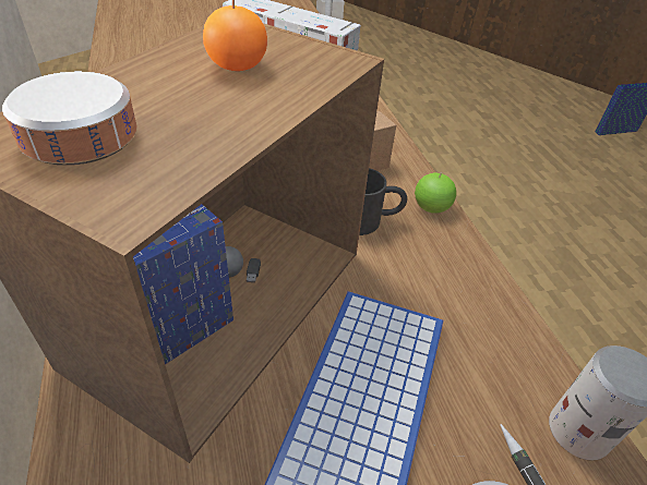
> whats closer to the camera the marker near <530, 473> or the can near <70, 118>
Looks like the can.
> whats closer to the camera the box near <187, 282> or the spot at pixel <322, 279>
Looks like the box near <187, 282>.
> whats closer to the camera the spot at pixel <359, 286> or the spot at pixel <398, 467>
Looks like the spot at pixel <398, 467>.
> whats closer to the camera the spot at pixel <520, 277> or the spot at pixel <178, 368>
Looks like the spot at pixel <178, 368>.
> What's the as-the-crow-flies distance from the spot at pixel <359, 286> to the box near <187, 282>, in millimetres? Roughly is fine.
Around 253 millimetres, point to point.
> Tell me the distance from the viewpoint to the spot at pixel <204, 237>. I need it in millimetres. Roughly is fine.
503 millimetres, roughly.
